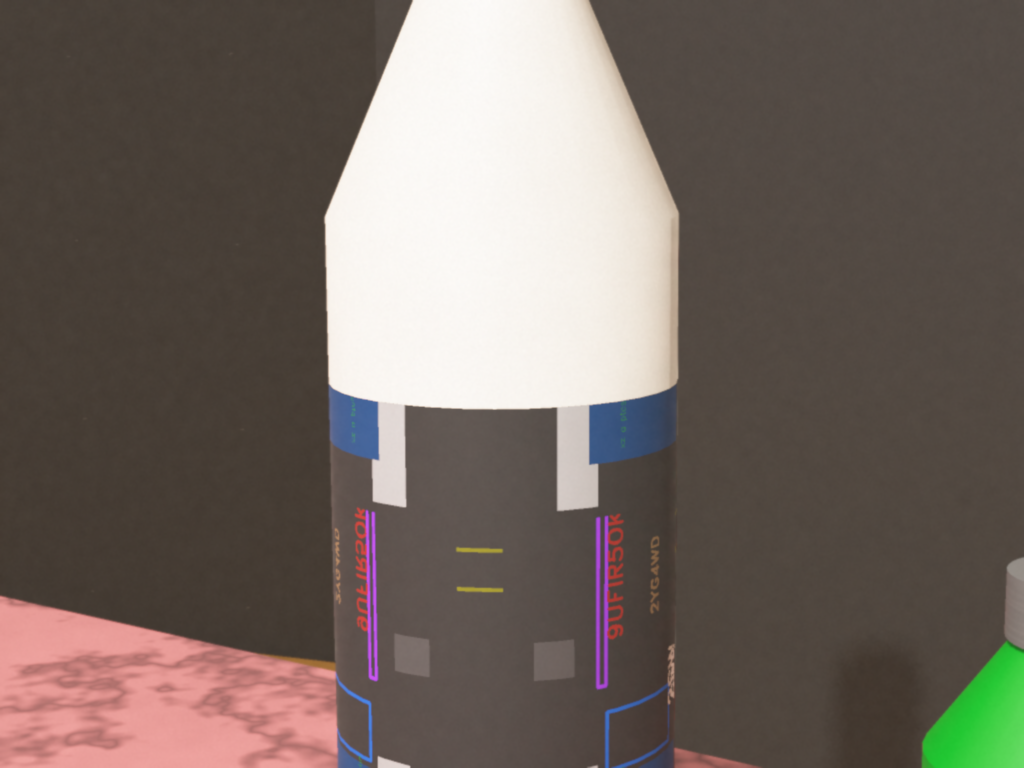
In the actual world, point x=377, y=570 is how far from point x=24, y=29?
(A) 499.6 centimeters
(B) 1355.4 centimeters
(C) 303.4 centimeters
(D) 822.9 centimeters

C

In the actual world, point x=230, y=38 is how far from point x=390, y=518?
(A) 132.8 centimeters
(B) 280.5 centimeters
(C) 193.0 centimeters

B

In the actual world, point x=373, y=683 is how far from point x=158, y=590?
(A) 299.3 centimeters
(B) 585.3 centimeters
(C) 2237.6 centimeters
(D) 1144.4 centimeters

A

